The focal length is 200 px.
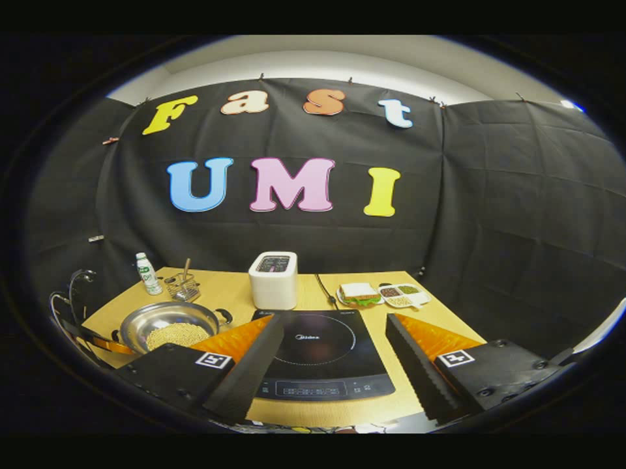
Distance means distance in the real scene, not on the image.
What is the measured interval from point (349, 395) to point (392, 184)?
926mm

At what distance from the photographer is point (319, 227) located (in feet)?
2.898

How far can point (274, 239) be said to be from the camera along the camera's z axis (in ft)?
2.905

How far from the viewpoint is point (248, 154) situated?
2.620 feet

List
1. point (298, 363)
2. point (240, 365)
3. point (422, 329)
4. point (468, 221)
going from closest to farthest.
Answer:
1. point (240, 365)
2. point (422, 329)
3. point (298, 363)
4. point (468, 221)

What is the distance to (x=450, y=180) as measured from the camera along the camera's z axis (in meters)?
0.816

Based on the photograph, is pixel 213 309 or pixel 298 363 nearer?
pixel 298 363

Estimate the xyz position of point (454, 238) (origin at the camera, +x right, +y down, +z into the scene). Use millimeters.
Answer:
(715, 8, 816)

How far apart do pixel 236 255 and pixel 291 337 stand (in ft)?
2.057

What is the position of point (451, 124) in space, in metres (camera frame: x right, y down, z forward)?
(0.765, -0.769, 0.714)

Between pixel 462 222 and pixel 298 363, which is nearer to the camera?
pixel 298 363

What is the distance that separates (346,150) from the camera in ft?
2.660

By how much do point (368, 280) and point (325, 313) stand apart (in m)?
0.353

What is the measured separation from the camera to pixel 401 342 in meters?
0.096

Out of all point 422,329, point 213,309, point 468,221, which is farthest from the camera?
point 468,221

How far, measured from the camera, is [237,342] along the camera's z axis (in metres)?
0.095

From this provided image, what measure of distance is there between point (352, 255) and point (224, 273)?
621 millimetres

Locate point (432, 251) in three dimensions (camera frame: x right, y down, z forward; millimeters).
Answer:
(648, 96, 936)

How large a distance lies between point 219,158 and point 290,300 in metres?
0.786

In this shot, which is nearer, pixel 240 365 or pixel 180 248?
pixel 240 365

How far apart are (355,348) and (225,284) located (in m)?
0.598

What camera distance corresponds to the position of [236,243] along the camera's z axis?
2.892 feet

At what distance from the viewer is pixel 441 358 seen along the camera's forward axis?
5.6 centimetres
